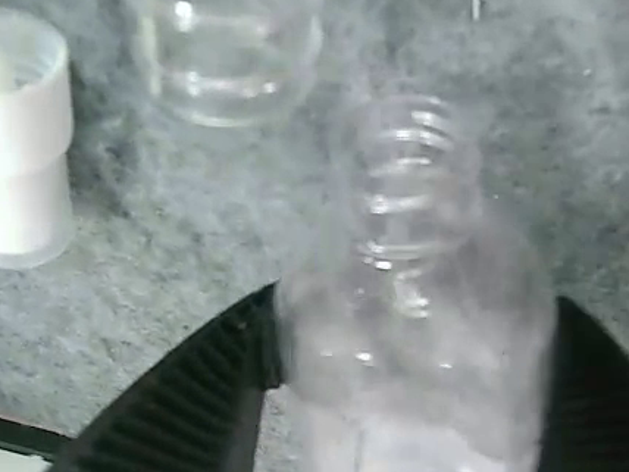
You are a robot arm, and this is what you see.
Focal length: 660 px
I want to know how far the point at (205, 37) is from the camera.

0.101 metres

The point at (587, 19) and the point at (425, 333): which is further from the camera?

The point at (425, 333)

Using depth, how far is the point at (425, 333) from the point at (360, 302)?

0.012 metres

